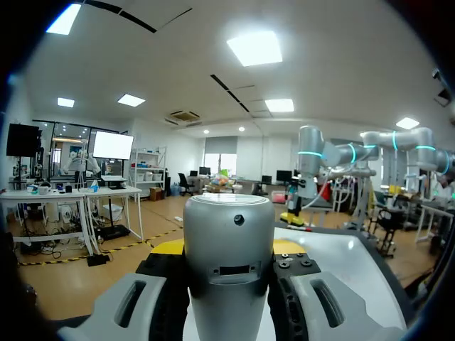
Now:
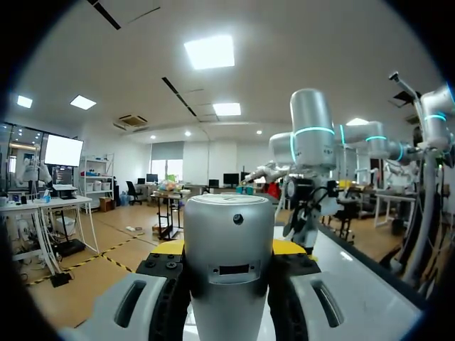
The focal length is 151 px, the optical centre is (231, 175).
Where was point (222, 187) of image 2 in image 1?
[274, 184]
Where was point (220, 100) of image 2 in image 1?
[271, 96]
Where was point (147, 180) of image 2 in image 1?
[200, 172]
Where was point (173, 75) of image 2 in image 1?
[221, 72]
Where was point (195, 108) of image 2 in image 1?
[247, 104]
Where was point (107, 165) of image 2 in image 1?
[159, 158]
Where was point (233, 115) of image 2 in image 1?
[286, 111]
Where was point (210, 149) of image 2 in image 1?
[264, 145]
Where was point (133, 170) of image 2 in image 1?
[186, 162]
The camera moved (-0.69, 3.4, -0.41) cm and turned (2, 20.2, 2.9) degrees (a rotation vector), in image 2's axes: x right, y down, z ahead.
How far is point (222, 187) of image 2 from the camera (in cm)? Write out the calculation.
In image 1: (274, 184)
Lens distortion: small
With the camera's turn undone = (274, 184) rotated by (-2, -20.2, -2.9) degrees = (220, 188)
Shift in x = 220 - 222 = -2 px, too small to triangulate
Depth: about 460.0 cm
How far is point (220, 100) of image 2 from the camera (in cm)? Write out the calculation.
In image 1: (271, 96)
Lens distortion: too large to triangulate
Depth: about 288.0 cm
